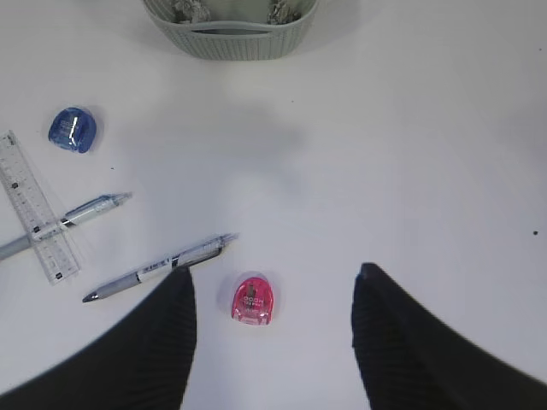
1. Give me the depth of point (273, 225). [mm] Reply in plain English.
In this image, the depth of point (273, 225) is roughly 404 mm.
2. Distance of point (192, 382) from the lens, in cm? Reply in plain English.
From the viewpoint of this photo, point (192, 382) is 38.5 cm away.
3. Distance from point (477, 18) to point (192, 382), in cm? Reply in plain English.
The estimated distance from point (477, 18) to point (192, 382) is 45.3 cm.
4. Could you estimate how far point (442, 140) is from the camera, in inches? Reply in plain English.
The camera sees point (442, 140) at a depth of 16.4 in.
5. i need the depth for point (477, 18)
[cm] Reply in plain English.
In this image, the depth of point (477, 18) is roughly 43.4 cm.
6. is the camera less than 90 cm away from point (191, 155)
yes
